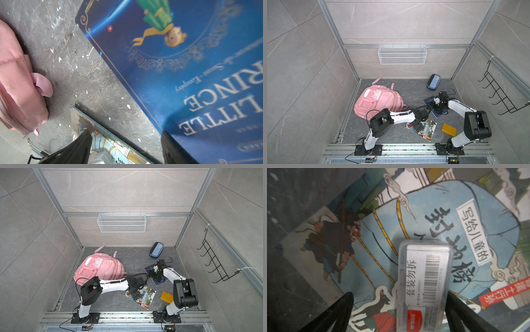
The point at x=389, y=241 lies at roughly 86 mm from the camera.
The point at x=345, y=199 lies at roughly 81 mm from the camera.
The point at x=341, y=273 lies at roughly 97 mm from the camera.
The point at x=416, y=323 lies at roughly 84 mm from the camera.
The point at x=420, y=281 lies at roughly 74 mm from the camera.
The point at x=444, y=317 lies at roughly 105 mm from the camera.
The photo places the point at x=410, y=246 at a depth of 67 mm.
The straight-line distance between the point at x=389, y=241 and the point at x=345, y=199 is 52 mm.
